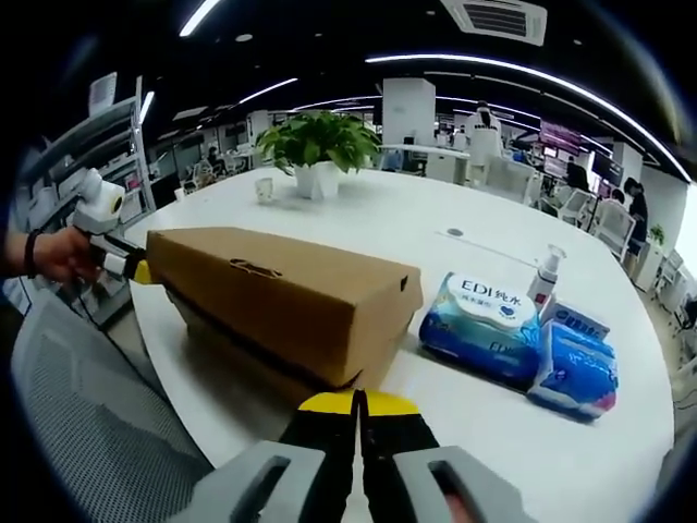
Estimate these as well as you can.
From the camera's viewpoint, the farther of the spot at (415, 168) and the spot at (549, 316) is the spot at (415, 168).
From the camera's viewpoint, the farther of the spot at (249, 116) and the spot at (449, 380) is the spot at (249, 116).
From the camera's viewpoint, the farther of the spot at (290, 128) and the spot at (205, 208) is the spot at (205, 208).
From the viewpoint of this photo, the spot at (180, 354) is 235 millimetres away.
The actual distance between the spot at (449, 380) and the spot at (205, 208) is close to 1019 millimetres.
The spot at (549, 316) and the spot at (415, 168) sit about 4315 millimetres from each other.
